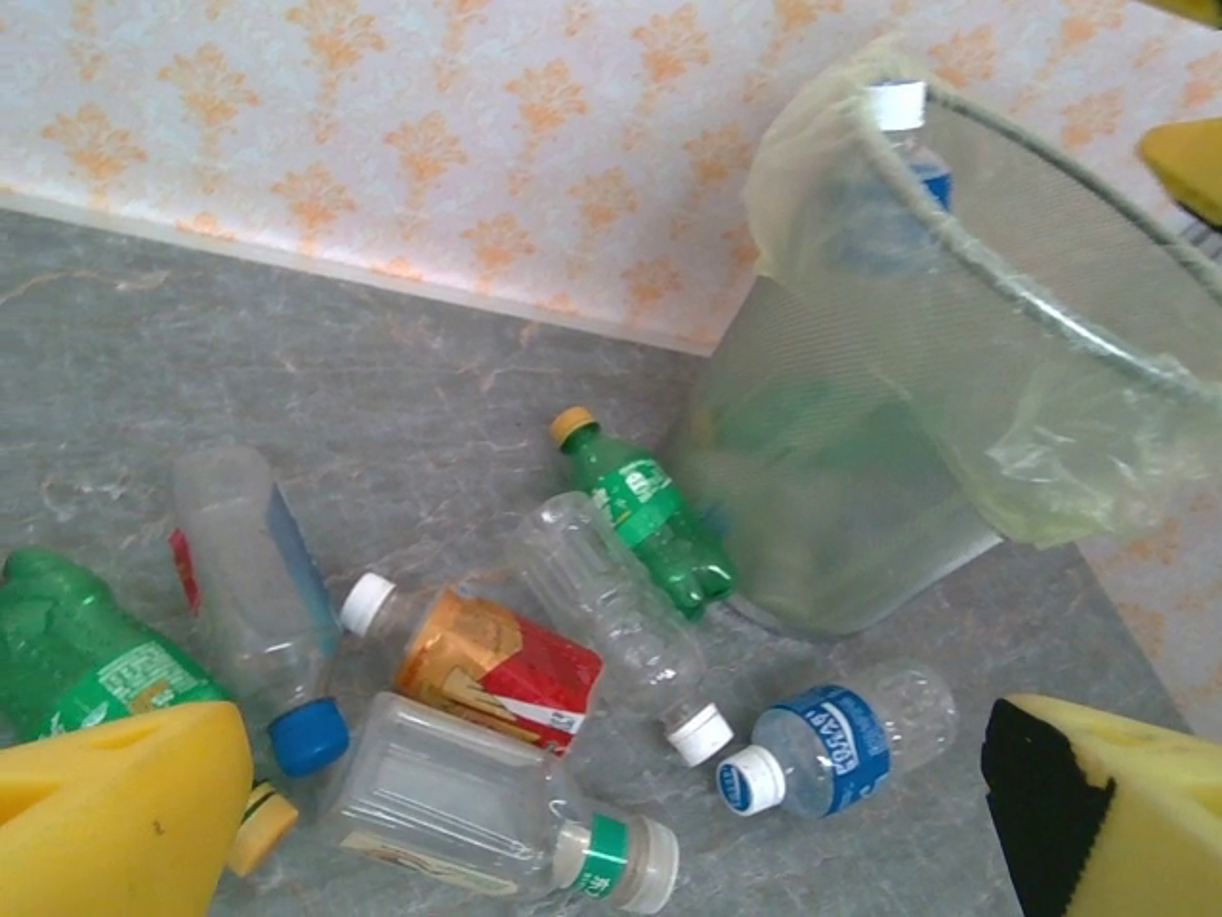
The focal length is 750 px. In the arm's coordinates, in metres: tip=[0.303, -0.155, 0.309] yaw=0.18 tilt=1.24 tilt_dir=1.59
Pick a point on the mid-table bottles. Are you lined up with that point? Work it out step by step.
Mid-table bottles: pixel (480, 784)
Going straight down, the gripper lands: below the picture
Offset right in the picture ≈ 0.045 m
Offset up in the picture ≈ 0.078 m
Picture right, in the arm's axes = (cos(yaw), sin(yaw)) = (cos(0.18), sin(0.18)) = (0.984, 0.179)
Picture up, in the arm's axes = (-sin(yaw), cos(yaw)) = (-0.179, 0.984)
Move = offset right * picture right + offset up * picture up = 0.045 * (0.984, 0.179) + 0.078 * (-0.179, 0.984) = (0.030, 0.085) m
New position = tip + move = (0.303, -0.155) + (0.030, 0.085) = (0.333, -0.070) m
Distance to move = sqrt(0.030^2 + 0.085^2) = 0.090 m
Lined up (within 0.02 m)? 0.090 >= 0.02, so no
